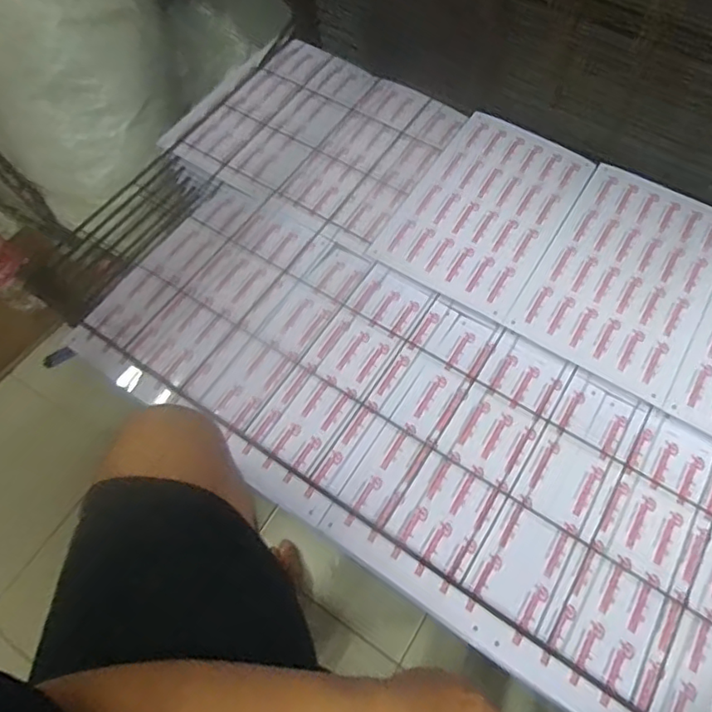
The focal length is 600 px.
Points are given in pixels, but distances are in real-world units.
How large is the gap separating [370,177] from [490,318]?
1.013 ft

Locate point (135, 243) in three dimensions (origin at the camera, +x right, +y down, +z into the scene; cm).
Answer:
(-35.6, -18.5, 98.0)

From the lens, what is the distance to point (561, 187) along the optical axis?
84.0cm

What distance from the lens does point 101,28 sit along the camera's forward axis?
1044 mm

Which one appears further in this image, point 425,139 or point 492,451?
point 425,139

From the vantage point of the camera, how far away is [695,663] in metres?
0.627

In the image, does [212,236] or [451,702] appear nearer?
[451,702]

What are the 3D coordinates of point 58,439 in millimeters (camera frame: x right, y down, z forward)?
(-560, 151, 1204)

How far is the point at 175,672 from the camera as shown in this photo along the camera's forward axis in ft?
1.378

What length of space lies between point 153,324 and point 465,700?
573 millimetres

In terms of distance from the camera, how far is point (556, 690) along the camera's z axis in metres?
0.633

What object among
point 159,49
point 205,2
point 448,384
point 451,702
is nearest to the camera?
point 451,702

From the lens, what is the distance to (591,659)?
2.098 feet

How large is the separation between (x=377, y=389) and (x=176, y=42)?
0.932 metres

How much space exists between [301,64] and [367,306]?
49.8 centimetres

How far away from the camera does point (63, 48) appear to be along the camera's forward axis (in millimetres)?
1031

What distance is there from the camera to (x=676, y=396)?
71.1 centimetres

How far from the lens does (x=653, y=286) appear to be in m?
0.765

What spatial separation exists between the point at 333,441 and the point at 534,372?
268 millimetres

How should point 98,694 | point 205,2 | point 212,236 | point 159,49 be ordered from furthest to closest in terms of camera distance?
point 205,2 → point 159,49 → point 212,236 → point 98,694

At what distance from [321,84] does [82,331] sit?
557mm

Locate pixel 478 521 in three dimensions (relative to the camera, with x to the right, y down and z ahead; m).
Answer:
(0.141, 0.186, 0.703)

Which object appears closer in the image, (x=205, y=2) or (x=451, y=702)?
(x=451, y=702)
